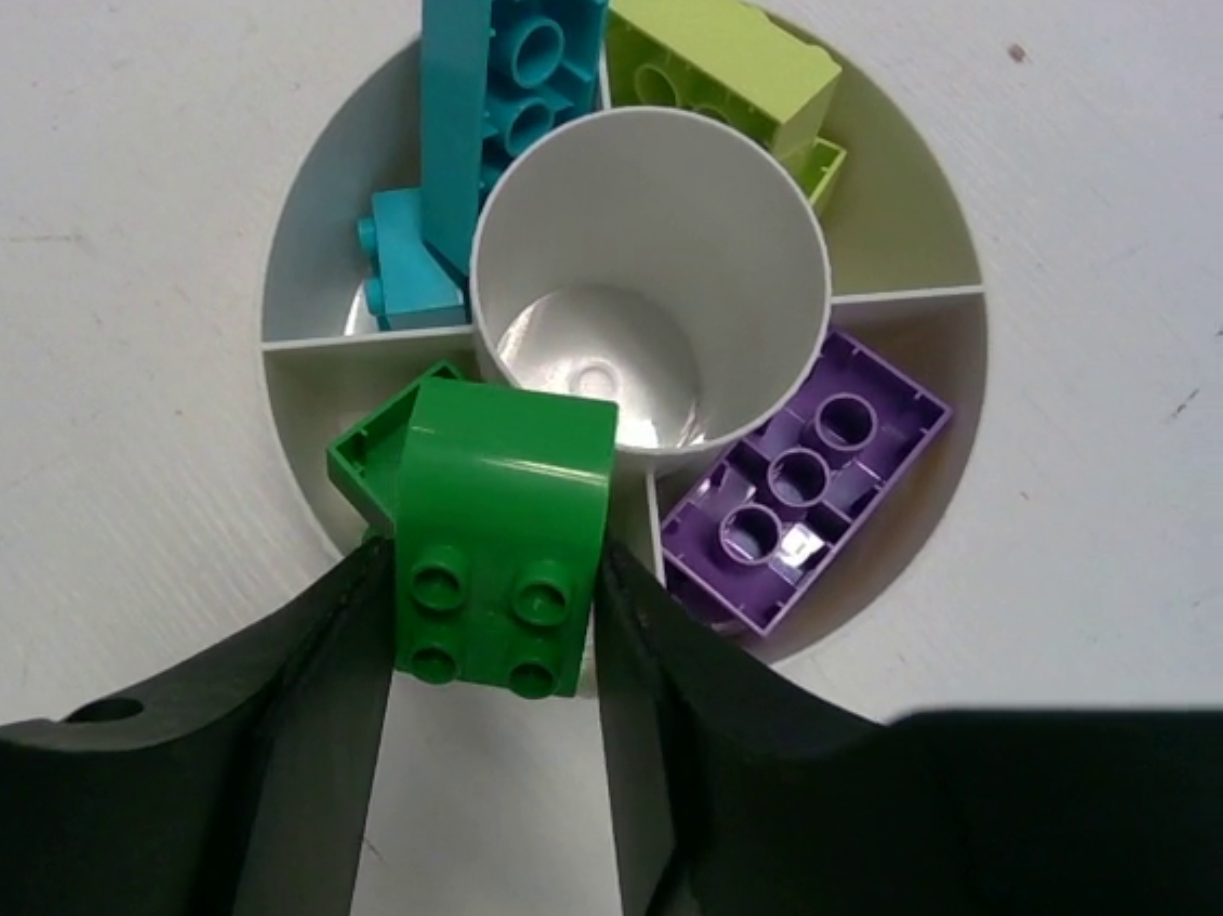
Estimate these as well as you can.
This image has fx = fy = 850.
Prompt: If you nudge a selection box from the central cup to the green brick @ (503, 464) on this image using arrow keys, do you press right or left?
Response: Left

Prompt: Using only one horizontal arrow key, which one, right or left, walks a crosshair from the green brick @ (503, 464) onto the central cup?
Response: Right

